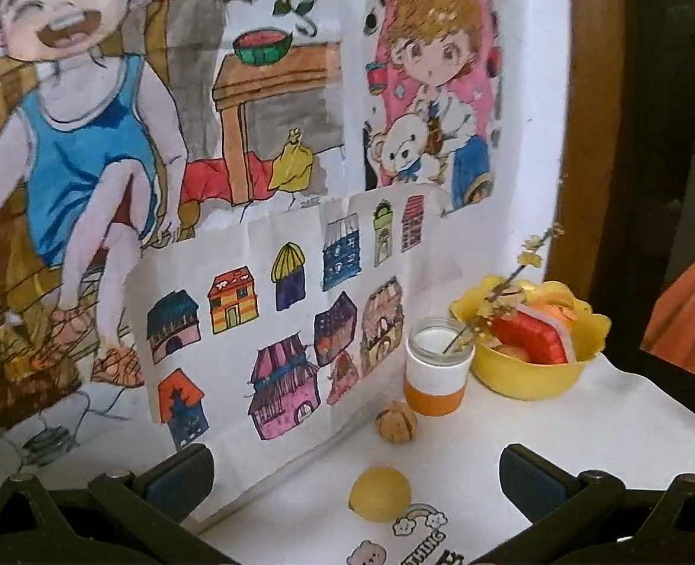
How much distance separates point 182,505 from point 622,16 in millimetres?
665

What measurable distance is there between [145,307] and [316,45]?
0.776ft

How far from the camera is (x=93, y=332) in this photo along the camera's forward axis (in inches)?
10.43

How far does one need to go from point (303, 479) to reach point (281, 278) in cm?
24.0

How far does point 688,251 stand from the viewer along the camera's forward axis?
0.631 metres

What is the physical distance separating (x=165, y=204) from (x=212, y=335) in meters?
0.109

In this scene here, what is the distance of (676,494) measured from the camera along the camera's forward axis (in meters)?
0.061

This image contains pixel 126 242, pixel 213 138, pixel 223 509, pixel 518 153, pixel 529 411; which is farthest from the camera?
pixel 518 153

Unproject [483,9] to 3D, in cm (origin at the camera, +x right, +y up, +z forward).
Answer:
(15.4, 32.8, 43.3)

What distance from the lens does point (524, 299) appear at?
59.1 cm

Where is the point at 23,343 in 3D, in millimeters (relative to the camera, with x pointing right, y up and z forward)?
(-209, -31, 227)

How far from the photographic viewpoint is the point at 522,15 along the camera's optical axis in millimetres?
502

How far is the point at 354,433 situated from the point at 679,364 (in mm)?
694

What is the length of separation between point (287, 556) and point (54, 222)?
35.5 centimetres

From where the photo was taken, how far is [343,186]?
1.272 ft

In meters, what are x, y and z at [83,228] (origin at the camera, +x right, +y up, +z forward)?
(-0.163, 0.038, 0.240)

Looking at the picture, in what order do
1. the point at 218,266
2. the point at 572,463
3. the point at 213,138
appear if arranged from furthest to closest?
the point at 572,463, the point at 218,266, the point at 213,138

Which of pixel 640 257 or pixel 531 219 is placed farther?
pixel 640 257

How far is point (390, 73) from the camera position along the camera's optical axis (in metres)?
0.383

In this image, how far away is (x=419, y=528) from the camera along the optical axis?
1.291 ft

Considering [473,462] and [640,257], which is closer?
[473,462]

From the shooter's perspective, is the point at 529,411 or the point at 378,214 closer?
the point at 378,214

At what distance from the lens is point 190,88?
0.857 ft
